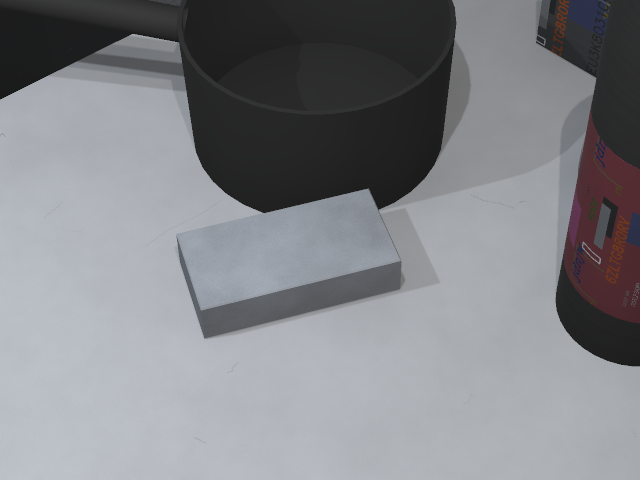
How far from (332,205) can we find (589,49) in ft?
0.743

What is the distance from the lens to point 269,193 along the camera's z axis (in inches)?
33.87

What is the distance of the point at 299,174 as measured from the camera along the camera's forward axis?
2.754 ft

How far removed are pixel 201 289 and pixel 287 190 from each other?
9.1 centimetres

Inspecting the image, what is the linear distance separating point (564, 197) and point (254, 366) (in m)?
0.231

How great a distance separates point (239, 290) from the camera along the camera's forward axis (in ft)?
2.629

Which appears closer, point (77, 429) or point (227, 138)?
point (77, 429)

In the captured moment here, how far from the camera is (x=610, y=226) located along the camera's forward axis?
726 mm

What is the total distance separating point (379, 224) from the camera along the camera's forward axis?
83.3 centimetres

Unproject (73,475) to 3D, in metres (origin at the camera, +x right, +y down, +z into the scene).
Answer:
(-0.133, 0.127, 0.756)

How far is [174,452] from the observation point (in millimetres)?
764

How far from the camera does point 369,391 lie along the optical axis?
31.06 inches

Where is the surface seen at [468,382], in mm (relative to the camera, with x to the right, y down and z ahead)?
(84, 80, 792)

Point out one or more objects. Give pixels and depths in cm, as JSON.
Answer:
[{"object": "pot", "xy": [303, 76], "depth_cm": 95.2}]

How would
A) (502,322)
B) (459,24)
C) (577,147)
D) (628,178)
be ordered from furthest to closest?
(459,24), (577,147), (502,322), (628,178)

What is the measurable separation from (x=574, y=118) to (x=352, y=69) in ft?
0.503

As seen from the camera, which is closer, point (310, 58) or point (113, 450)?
point (113, 450)

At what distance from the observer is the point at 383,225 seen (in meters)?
0.832
